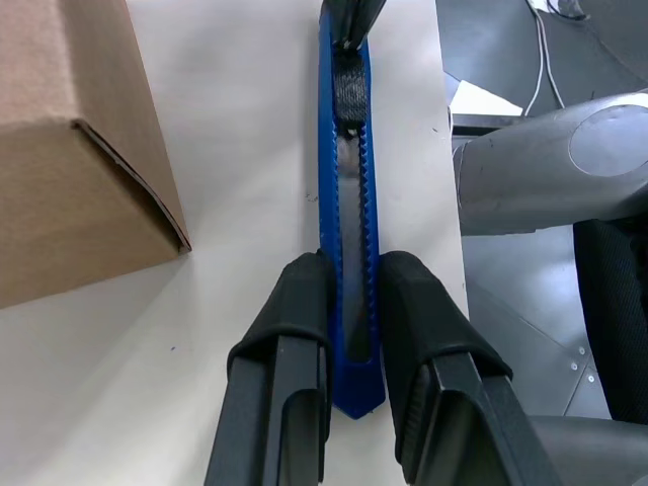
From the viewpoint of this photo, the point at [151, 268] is 10.8 centimetres away.
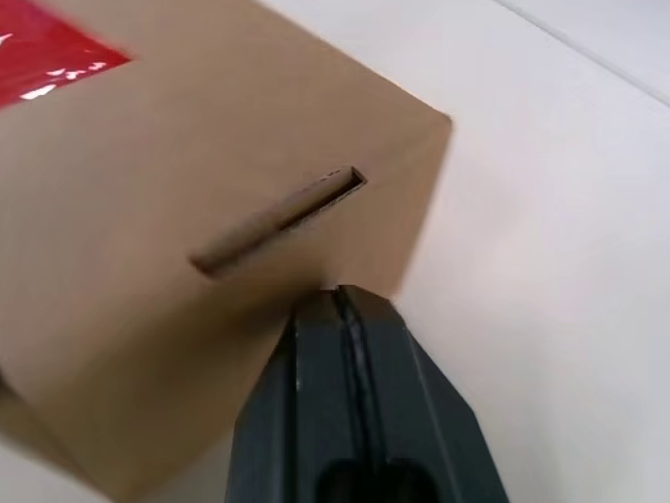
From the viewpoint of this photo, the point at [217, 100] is 9.5 centimetres away.
